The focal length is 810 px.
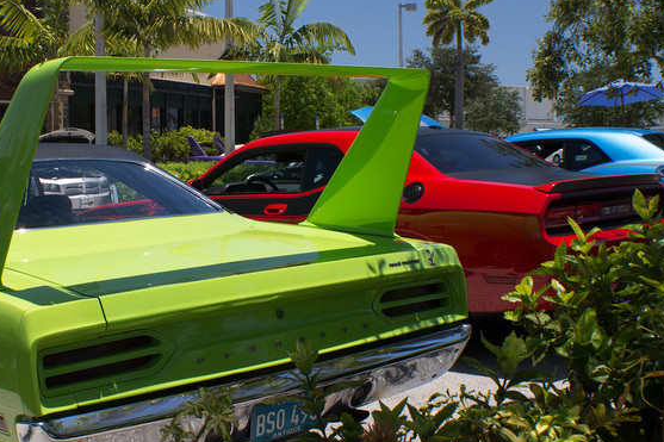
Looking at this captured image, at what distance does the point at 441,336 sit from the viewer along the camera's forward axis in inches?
132

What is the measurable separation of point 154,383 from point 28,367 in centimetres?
41

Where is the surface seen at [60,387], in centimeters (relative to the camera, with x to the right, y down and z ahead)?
(-81, 50, 234)

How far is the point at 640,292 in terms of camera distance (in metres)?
2.17

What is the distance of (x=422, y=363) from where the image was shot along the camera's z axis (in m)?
3.29

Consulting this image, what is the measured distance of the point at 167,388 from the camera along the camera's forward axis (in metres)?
2.52

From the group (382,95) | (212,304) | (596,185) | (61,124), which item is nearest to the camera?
(212,304)

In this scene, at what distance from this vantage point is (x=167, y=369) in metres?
2.54

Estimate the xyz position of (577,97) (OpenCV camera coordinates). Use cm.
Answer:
(688, -353, 2378)

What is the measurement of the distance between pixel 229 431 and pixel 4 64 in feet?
73.1

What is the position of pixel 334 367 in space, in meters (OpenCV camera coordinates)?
(0.00, 0.52, 2.92)

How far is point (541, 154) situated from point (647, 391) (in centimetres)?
706

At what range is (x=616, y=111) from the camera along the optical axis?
27.8 m

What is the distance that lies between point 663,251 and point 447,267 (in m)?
1.33

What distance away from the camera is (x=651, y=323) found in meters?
1.99

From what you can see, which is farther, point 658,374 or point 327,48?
point 327,48

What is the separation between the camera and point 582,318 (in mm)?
2045

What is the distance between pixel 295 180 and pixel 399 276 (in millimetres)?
3181

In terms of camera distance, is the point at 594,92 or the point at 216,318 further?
the point at 594,92

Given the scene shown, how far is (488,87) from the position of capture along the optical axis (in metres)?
53.1

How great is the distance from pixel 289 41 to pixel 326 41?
108 cm

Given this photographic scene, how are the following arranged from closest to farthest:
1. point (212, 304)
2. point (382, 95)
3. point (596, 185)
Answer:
point (212, 304) < point (382, 95) < point (596, 185)

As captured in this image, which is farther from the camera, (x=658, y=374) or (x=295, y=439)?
(x=295, y=439)
